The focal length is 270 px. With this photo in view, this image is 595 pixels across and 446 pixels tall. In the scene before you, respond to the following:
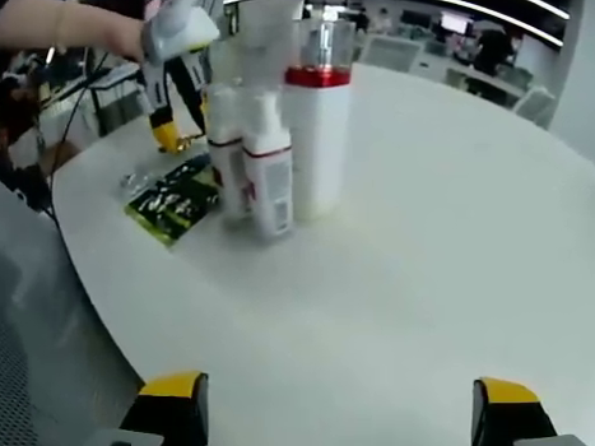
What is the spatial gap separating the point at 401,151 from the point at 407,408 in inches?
12.79

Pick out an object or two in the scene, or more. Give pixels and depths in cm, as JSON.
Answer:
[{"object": "tall bottle", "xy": [317, 129], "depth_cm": 17.5}, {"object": "green sachet", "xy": [175, 199], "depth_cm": 26.9}]

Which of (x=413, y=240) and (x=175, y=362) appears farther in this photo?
(x=413, y=240)

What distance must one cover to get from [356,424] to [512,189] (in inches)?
14.59

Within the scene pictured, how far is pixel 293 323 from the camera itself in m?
0.17

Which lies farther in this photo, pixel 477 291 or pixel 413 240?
pixel 413 240

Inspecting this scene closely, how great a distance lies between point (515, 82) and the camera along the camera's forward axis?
2.15 meters

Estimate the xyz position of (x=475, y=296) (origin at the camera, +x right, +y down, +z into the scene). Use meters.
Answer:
(0.141, 0.056, 0.174)

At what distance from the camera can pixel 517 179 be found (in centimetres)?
32.1

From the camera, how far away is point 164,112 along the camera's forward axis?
287mm

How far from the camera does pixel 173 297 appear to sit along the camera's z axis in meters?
0.18

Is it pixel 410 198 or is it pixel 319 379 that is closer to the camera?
pixel 319 379

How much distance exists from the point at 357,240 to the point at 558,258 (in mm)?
248

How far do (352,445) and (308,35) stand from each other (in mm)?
249

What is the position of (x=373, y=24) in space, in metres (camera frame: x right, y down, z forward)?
(0.958, -2.887, 2.969)

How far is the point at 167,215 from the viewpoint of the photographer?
251mm

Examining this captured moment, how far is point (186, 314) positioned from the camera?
0.568ft

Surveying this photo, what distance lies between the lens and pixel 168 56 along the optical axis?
24.0 centimetres
